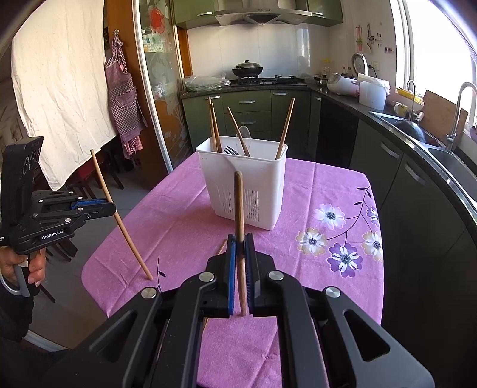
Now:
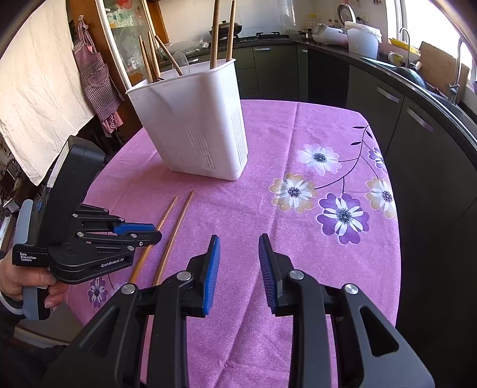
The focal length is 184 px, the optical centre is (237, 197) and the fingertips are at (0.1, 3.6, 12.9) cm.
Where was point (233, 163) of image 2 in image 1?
[273, 219]
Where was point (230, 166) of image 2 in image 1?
[271, 221]
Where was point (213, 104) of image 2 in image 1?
[272, 182]
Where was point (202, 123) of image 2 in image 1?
[259, 191]
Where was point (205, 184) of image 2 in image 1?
[248, 230]
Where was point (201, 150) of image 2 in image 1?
[251, 207]
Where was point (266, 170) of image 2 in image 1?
[292, 224]
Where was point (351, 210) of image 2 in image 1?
[350, 255]
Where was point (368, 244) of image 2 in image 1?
[360, 278]
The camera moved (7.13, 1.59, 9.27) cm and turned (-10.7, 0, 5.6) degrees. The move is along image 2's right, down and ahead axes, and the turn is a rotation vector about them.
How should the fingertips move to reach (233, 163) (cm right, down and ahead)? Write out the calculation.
Match in image 1: (273, 219)
Lens distortion: small
Without the rotation = (273, 219) rotated by (10.7, 0, -5.6) degrees = (273, 181)
Disparity in x = 273 - 233 = 40 px
Pixels from centre = 273 - 237 = 36 px
Depth = (focal length * move right - pixels from centre * move ahead) / disparity = (184 * 7.13 - 36 * 9.27) / 40 = (1311.92 - 333.72) / 40 = 978.2 / 40 = 24.5 cm
Right of the camera = (x - centre x) * depth / focal length = (233 - 237) * 24.5 / 184 = -0.5 cm
Down from the camera = (y - centre y) * depth / focal length = (163 - 197) * 24.5 / 184 = -4.5 cm
Offset = (right, down, depth) - fingertips = (-0.5, -4.5, 24.5) - (0.1, 3.6, 12.9) = (-0.6, -8.1, 11.6) cm
Between the fingers? no
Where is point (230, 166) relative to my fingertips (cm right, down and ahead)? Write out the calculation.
Match in image 1: (271, 221)
Lens distortion: small
Without the rotation = (271, 221) rotated by (10.7, 0, -5.6) degrees = (271, 183)
Disparity in x = 271 - 230 = 41 px
Pixels from centre = 271 - 237 = 34 px
Depth = (focal length * move right - pixels from centre * move ahead) / disparity = (184 * 7.13 - 34 * 9.27) / 41 = (1311.92 - 315.18) / 41 = 996.74 / 41 = 24.3 cm
Right of the camera = (x - centre x) * depth / focal length = (230 - 237) * 24.3 / 184 = -0.9 cm
Down from the camera = (y - centre y) * depth / focal length = (166 - 197) * 24.3 / 184 = -4.1 cm
Offset = (right, down, depth) - fingertips = (-0.9, -4.1, 24.3) - (0.1, 3.6, 12.9) = (-1.0, -7.7, 11.4) cm
Between the fingers? no
